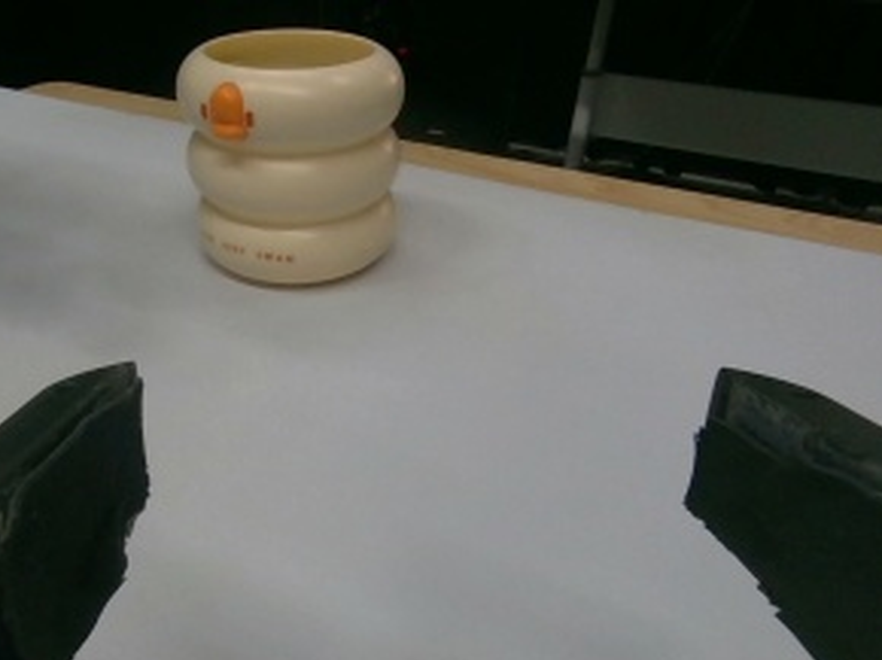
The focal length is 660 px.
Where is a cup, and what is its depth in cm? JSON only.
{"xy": [296, 156], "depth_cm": 28.1}
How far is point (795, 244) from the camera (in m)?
0.36
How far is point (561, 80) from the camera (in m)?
1.61
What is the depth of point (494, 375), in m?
0.27
